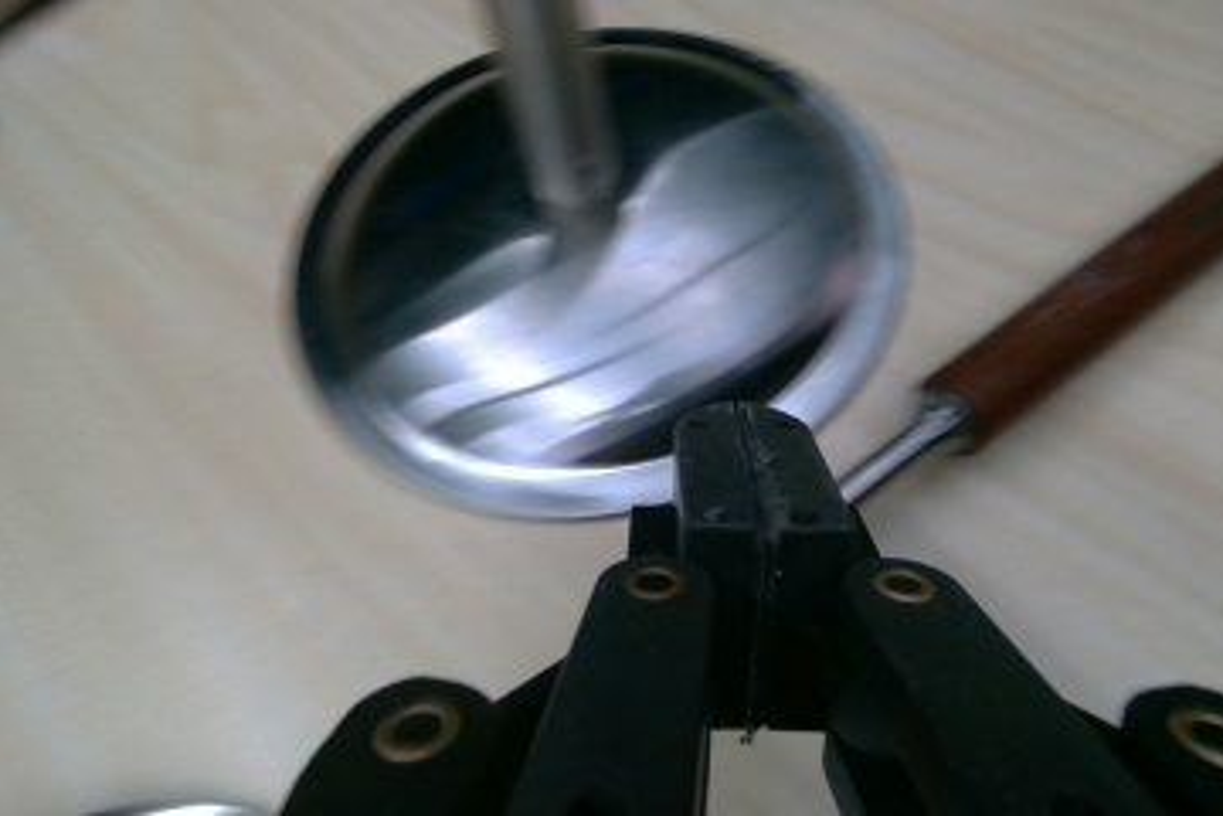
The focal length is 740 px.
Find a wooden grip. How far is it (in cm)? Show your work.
Location: (1139, 260)
Opposite edges: (1124, 233), (1170, 292)
Size in the image = √((1170 - 1124)² + (292 - 233)²) = 75 px
Physical size ≈ 1.6 cm
Distance = focal length · physical size / size in the image = 740 · 1.6 / 75 = 15.8 cm
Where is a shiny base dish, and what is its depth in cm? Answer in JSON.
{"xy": [453, 447], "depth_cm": 15.4}
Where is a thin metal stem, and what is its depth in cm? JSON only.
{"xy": [895, 447], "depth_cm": 14.5}
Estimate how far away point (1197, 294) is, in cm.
16.2
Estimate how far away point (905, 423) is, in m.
0.152
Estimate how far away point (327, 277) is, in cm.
17.6
